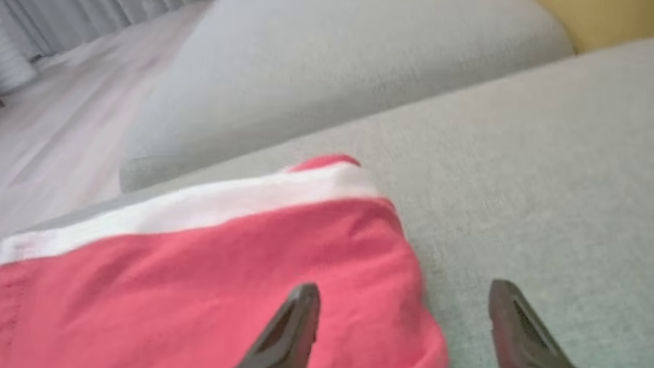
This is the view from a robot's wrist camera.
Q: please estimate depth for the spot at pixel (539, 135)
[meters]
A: The spot at pixel (539, 135) sits about 0.227 m away.
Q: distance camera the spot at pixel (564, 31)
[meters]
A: The spot at pixel (564, 31) sits about 0.475 m away.
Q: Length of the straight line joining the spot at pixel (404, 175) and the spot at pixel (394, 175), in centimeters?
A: Looks like 0.6 cm.
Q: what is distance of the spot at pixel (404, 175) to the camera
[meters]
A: Looks like 0.233 m.
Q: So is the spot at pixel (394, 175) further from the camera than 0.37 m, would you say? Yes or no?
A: No
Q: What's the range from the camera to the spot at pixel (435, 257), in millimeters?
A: The depth is 173 mm.
